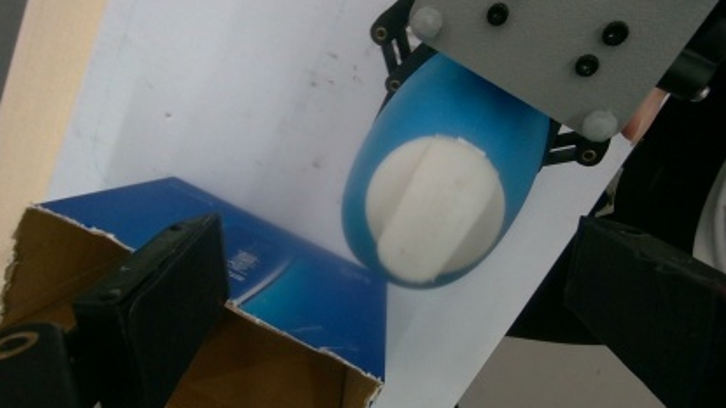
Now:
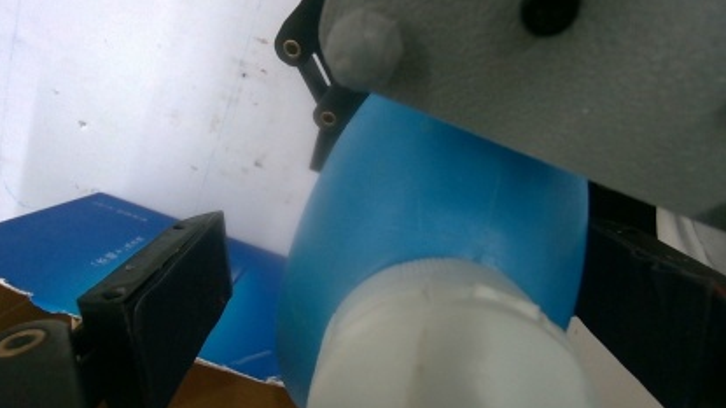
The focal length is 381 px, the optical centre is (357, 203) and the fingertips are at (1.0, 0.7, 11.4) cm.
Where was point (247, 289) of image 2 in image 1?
[298, 273]
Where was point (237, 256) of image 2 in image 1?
[286, 246]
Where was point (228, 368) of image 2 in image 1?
[287, 333]
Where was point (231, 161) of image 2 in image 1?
[292, 160]
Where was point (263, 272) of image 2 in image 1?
[310, 261]
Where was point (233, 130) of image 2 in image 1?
[297, 132]
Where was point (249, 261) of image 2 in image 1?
[297, 251]
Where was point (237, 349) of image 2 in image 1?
[293, 320]
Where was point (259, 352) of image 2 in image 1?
[312, 326]
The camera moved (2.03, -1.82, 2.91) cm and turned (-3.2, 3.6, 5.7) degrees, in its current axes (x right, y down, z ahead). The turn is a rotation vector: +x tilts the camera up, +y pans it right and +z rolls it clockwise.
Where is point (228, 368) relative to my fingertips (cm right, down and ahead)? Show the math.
Same point in image 1: (287, 333)
Lens distortion: small
Corrected for the turn = (287, 333) rotated by (3.2, -3.6, -5.7) degrees = (276, 319)
Disparity in y = 319 − 368 = -49 px
Pixels from centre = 319 − 203 = 116 px
Depth = (focal length × move down − pixels from centre × move ahead) ÷ disparity = (381 × (-1.82) − 116 × 2.91) ÷ (-49) = (-693.42 − 337.56) ÷ (-49) = -1030.98 ÷ (-49) = 21.0 cm
Right of the camera = (x − centre x) × depth ÷ focal length = (228 − 357) × 21.0 ÷ 381 = -7.1 cm
Down from the camera = (y − centre y) × depth ÷ focal length = (368 − 203) × 21.0 ÷ 381 = 9.1 cm
Offset = (right, down, depth) − fingertips = (-7.1, 9.1, 21.0) − (1.0, 0.7, 11.4) = (-8.1, 8.4, 9.6) cm
If I closed now, would that point be between the fingertips? no
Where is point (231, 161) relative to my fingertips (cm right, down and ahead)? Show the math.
Same point in image 1: (292, 160)
Lens distortion: small
Corrected for the turn = (292, 160) rotated by (3.2, -3.6, -5.7) degrees = (261, 146)
Disparity in x = 261 − 231 = 30 px
Pixels from centre = 261 − 357 = -96 px
Depth = (focal length × move right − pixels from centre × move ahead) ÷ disparity = (381 × 2.03 − (-96) × 2.91) ÷ 30 = (773.43 − (-279.36)) ÷ 30 = 1052.79 ÷ 30 = 35.1 cm
Right of the camera = (x − centre x) × depth ÷ focal length = (231 − 357) × 35.1 ÷ 381 = -11.6 cm
Down from the camera = (y − centre y) × depth ÷ focal length = (161 − 203) × 35.1 ÷ 381 = -3.9 cm
Offset = (right, down, depth) − fingertips = (-11.6, -3.9, 35.1) − (1.0, 0.7, 11.4) = (-12.6, -4.6, 23.7) cm
If I closed now, would that point be between the fingertips? no
